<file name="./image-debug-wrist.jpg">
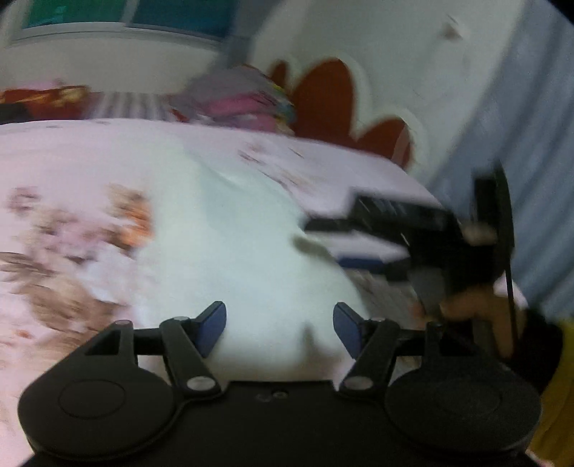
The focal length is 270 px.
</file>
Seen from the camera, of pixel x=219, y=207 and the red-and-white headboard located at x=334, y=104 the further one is the red-and-white headboard located at x=334, y=104.
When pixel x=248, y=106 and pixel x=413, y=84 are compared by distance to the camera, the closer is pixel x=413, y=84.
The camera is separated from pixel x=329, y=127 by 1293 mm.
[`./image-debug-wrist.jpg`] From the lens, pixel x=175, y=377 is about 61 mm away.
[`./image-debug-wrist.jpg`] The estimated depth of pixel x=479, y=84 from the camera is 681 mm.
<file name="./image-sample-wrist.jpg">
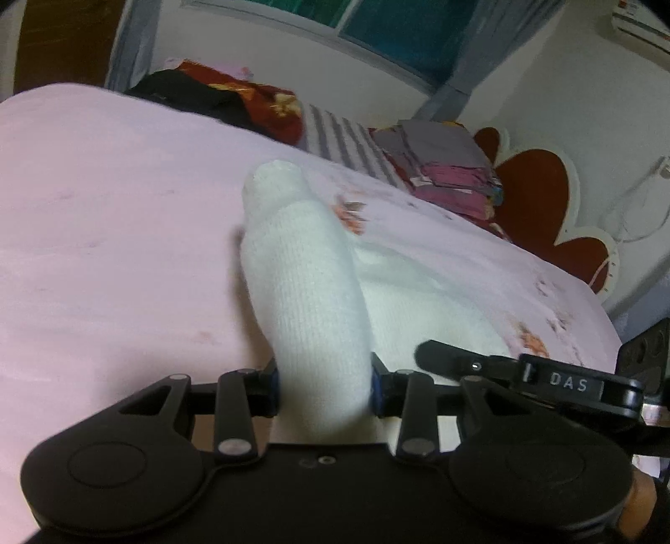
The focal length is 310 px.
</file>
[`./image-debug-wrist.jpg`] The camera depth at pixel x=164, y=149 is 373 mm.
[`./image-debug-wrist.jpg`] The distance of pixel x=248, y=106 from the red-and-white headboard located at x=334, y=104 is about 451 mm.
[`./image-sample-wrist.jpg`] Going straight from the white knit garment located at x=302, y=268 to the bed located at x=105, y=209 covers 193 mm.
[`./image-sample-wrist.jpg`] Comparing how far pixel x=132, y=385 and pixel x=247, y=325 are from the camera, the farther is pixel x=247, y=325.
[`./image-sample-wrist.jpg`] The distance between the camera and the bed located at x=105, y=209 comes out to 204 mm.
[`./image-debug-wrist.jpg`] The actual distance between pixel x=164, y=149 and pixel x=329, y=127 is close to 1118 mm.
